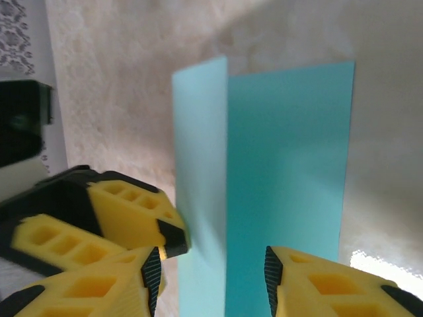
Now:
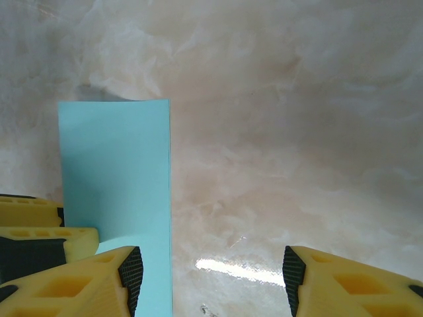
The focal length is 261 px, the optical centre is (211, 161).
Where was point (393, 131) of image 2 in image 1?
out of view
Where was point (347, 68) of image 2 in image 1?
out of view
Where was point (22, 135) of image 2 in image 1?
[152, 104]
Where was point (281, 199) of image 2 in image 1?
out of view
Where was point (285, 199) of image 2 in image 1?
out of view
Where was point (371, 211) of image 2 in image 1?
out of view
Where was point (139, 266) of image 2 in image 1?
on the gripper
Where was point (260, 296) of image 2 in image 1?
out of view
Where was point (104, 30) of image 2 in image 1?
out of view
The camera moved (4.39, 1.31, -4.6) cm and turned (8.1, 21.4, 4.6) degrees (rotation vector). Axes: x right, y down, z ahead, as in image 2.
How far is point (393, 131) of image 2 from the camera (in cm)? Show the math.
Same point in image 1: out of view, so can't triangulate
Depth: about 10.9 cm
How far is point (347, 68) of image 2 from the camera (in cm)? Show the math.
Same point in image 1: out of view, so can't triangulate
Depth: about 11.5 cm
